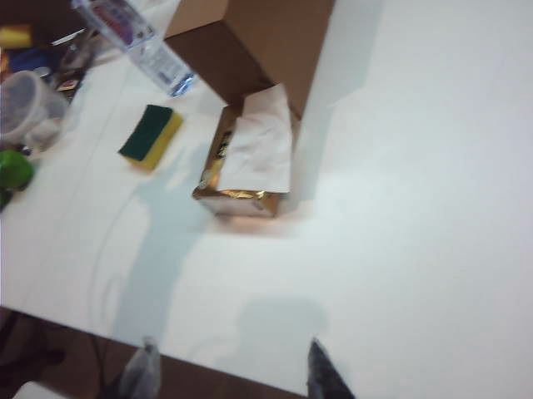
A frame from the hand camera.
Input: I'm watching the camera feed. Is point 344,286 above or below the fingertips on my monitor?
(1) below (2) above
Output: (2)
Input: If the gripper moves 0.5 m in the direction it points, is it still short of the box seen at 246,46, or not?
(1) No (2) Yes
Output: (1)
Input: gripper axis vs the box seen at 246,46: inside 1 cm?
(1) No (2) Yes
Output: (1)
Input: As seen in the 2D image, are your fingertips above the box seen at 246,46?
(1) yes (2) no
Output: (2)
